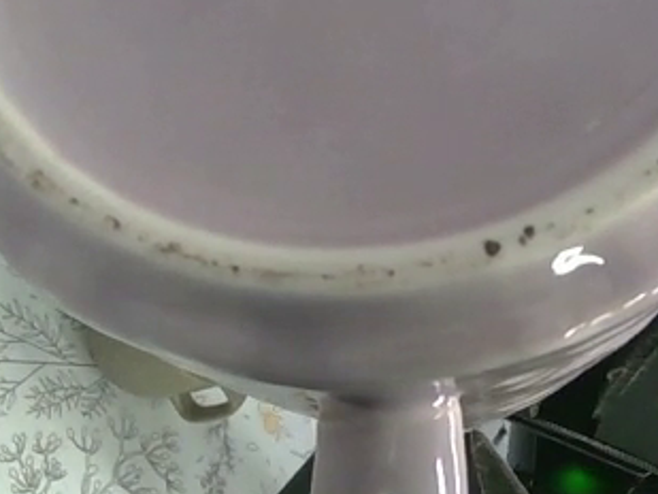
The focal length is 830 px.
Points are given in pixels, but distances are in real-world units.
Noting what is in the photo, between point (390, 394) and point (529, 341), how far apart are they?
0.58 inches

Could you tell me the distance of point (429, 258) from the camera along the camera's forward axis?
70mm

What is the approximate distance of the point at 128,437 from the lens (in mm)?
401

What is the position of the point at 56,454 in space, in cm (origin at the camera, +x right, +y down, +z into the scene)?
(-11.9, 9.1, 36.6)

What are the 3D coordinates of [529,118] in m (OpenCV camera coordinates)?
(0.018, -0.011, 0.073)

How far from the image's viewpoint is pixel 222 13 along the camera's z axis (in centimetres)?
8.0

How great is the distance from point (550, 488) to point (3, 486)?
0.720 ft

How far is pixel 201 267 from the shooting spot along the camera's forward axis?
0.243ft

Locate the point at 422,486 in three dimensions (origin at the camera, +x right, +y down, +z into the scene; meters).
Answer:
(0.009, 0.024, 0.081)

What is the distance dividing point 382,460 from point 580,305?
0.085ft

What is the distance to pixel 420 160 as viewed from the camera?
2.89 inches

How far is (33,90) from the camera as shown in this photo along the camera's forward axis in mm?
82

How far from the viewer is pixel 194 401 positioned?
430mm

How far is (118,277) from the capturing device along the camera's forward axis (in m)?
0.077

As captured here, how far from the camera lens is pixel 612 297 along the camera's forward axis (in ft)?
0.235

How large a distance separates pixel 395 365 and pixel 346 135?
0.021m

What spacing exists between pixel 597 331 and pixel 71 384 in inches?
13.69

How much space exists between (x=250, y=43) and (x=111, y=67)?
0.043 ft
